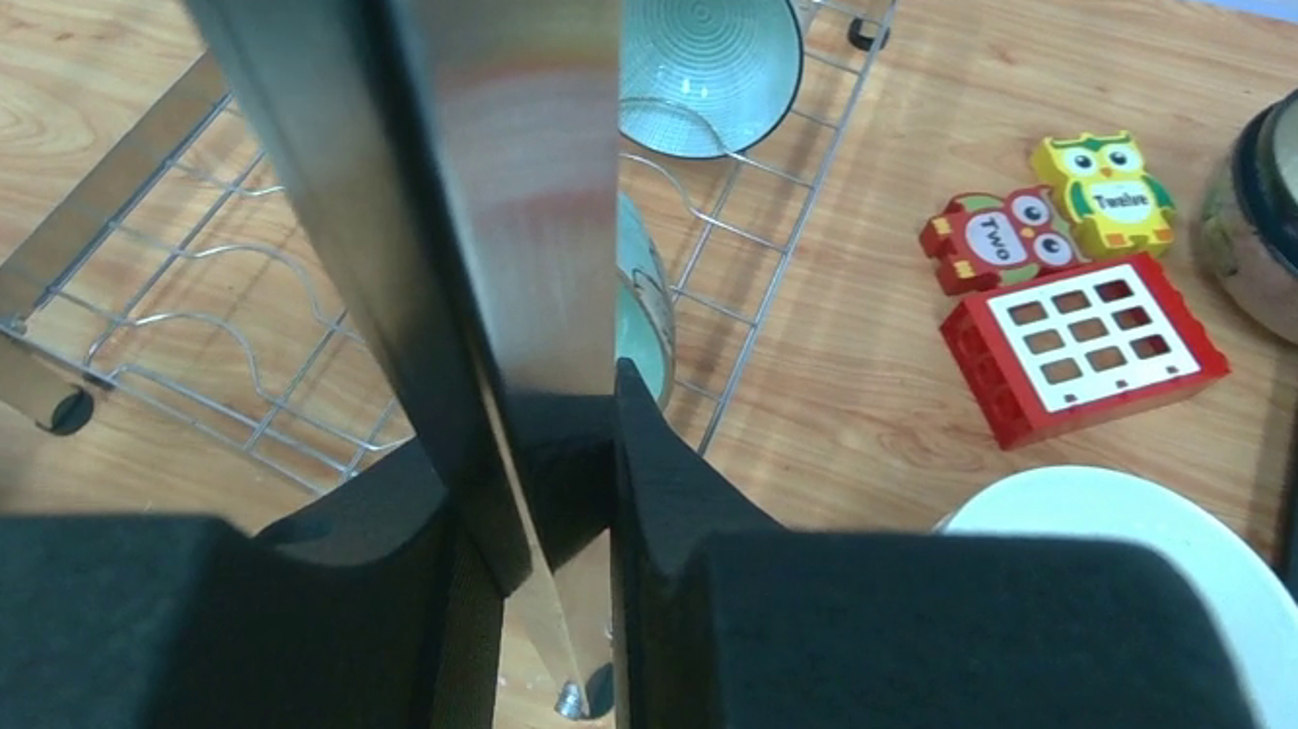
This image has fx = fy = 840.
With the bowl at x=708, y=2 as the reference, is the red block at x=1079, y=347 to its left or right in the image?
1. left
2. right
2. right

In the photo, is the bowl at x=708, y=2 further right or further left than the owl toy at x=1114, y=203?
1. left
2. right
1. left

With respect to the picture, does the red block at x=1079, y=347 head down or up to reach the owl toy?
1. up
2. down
1. up

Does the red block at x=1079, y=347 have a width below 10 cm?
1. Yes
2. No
1. Yes

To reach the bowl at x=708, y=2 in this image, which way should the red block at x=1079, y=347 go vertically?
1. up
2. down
1. up

